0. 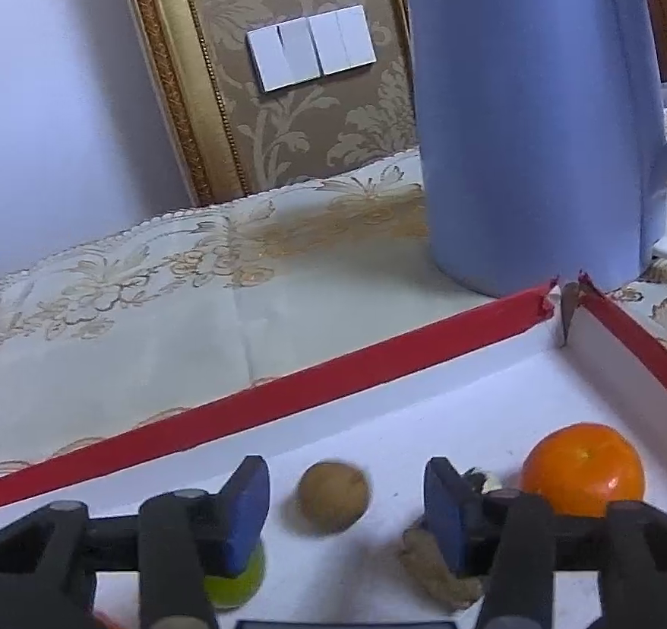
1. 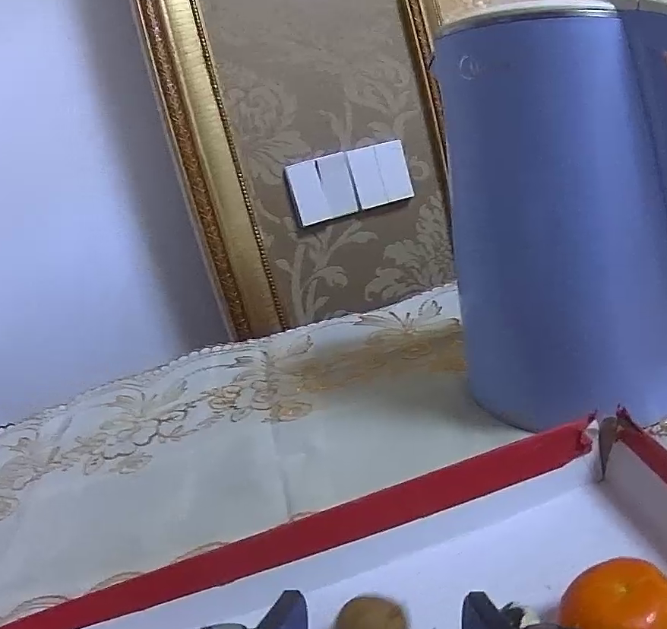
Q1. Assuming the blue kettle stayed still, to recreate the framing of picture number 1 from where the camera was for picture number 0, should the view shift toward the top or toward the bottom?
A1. toward the top

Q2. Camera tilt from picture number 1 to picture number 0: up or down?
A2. down

